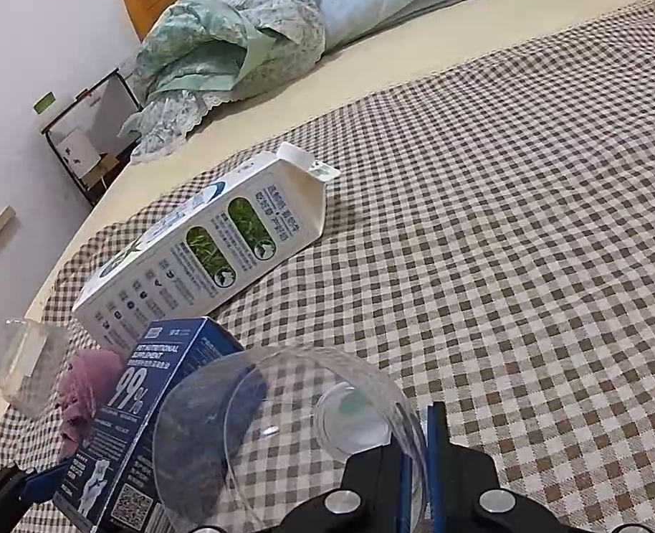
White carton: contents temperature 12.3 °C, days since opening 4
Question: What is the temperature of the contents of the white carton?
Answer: 12.3 °C

Question: Pixel (x=526, y=38) is how far from the camera in metres? Return JSON.
Answer: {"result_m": 0.547}

Question: What's the camera depth reading for pixel (x=235, y=19) in metres? Return JSON.
Answer: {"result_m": 0.807}

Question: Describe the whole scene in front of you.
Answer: I'm looking at what appears to be a bed covered with a checked cloth, with several packages and clear containers grouped on the left and near my gripper. Bundled floral bedding lies at the far end. Beyond it are a pale wall and a dark-framed board or stand.

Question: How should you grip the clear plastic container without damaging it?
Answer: Gently, with light pressure

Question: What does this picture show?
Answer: A white carton, a dark blue box, clear plastic containers and a pink cloth-like item lie on a checked cloth, with my gripper at the bottom edge.

